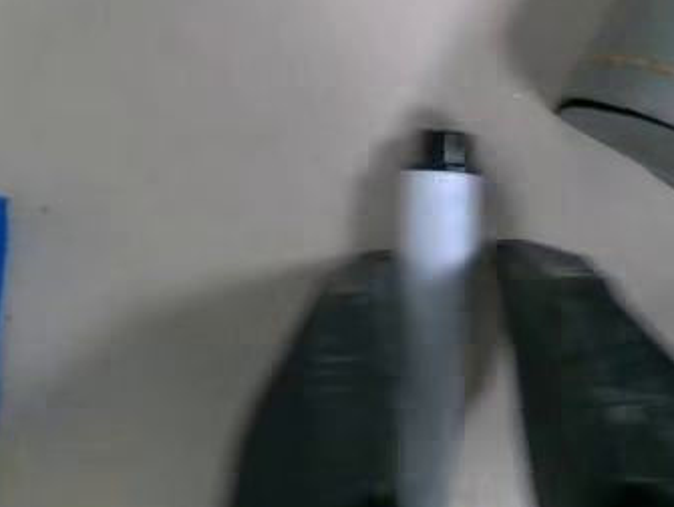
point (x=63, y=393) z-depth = 116 millimetres
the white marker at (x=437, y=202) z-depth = 98 millimetres
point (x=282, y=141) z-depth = 111 millimetres
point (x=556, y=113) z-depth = 106 millimetres
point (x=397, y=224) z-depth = 111 millimetres
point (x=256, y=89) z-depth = 111 millimetres
